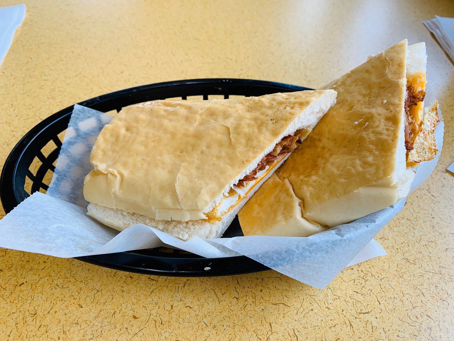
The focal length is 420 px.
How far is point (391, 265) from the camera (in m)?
0.26
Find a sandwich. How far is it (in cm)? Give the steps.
Position in the image: (194, 158)
Opposite edges: (85, 198), (334, 102)
Apparent size = √((334 − 85)² + (198 − 102)²) = 267 px
Real size ≈ 16.3 cm
Depth = focal length × real size ÷ apparent size = 420 × 16.3 ÷ 267 = 25.6 cm
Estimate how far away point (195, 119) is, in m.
0.27
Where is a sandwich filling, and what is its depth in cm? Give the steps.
Position in the image: (257, 174)
Opposite edges: (209, 221), (306, 128)
Apparent size = √((306 − 209)² + (221 − 128)²) = 134 px
Real size ≈ 8.4 cm
Depth = focal length × real size ÷ apparent size = 420 × 8.4 ÷ 134 = 26.3 cm
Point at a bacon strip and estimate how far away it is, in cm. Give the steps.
Position in the image: (273, 155)
Opposite edges: (237, 186), (300, 133)
Apparent size = √((300 − 237)² + (186 − 133)²) = 82 px
Real size ≈ 5.1 cm
Depth = focal length × real size ÷ apparent size = 420 × 5.1 ÷ 82 = 26.1 cm
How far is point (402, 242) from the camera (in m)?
0.27
